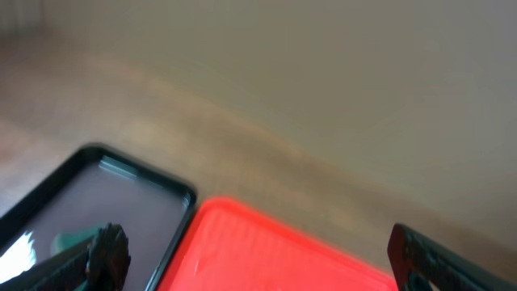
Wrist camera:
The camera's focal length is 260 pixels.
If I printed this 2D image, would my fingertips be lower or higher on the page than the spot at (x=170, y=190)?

lower

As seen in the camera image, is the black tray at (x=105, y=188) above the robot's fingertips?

yes

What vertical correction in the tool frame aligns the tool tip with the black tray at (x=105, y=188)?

down 0.153 metres

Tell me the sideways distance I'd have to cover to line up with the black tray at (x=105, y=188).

left 0.227 metres

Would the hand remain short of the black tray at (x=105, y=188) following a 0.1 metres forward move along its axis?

yes

